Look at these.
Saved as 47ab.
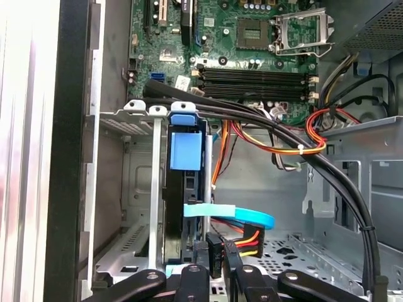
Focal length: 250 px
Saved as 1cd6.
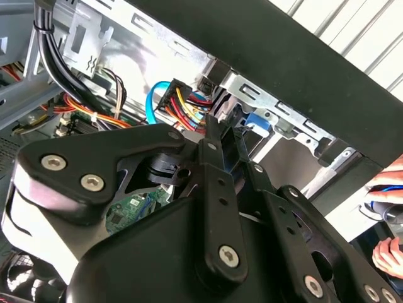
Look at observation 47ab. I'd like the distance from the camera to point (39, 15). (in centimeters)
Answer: 33.3 cm
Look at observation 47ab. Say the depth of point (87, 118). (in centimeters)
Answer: 16.2 cm
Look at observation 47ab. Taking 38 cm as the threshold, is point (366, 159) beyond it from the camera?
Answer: no
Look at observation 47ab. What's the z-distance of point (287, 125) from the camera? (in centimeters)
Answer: 31.8 cm
